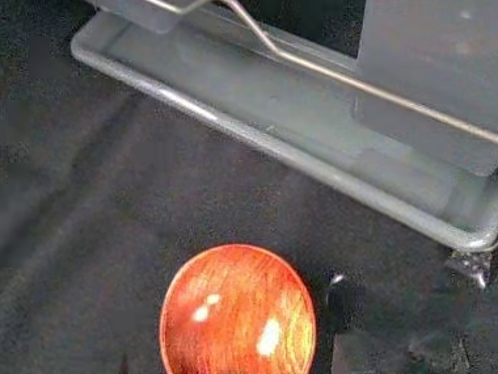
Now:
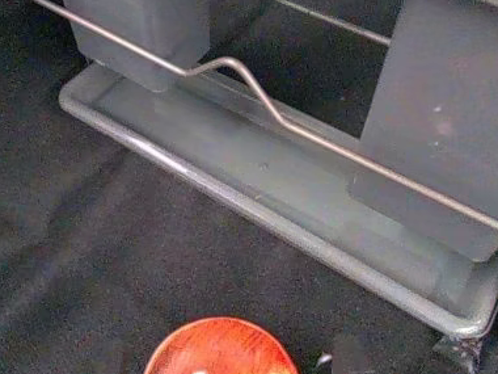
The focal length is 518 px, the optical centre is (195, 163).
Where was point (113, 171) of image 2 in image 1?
[128, 114]
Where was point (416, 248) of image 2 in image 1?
[426, 169]
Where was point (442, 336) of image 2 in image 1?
[453, 252]
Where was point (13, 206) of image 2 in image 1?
[36, 155]
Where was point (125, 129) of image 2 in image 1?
[137, 73]
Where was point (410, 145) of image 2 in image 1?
[405, 63]
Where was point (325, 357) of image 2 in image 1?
[337, 278]
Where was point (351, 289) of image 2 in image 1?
[363, 212]
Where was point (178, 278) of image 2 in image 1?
[195, 212]
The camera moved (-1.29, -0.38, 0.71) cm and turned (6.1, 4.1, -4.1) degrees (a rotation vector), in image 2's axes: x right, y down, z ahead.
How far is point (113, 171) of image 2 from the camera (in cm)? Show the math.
Same point in image 1: (128, 114)
Lens distortion: small
Without the rotation = (128, 114) rotated by (-6.1, -4.1, 4.1) degrees = (92, 163)
Shift in x = 92 - 113 = -21 px
Pixels from centre = 92 - 195 = -103 px
Depth = (focal length · move right - pixels from centre · move ahead) / shift = (518 · (-1.29) - (-103) · 0.71) / (-21) = (-668.22 - (-73.13)) / (-21) = -595.09 / (-21) = 28.3 cm
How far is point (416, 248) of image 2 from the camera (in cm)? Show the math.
Same point in image 1: (426, 169)
Lens distortion: small
Without the rotation = (426, 169) rotated by (-6.1, -4.1, 4.1) degrees = (382, 238)
Shift in x = 382 - 416 = -34 px
Pixels from centre = 382 - 195 = 187 px
Depth = (focal length · move right - pixels from centre · move ahead) / shift = (518 · (-1.29) - 187 · 0.71) / (-34) = (-668.22 - 132.77) / (-34) = -800.99 / (-34) = 23.6 cm
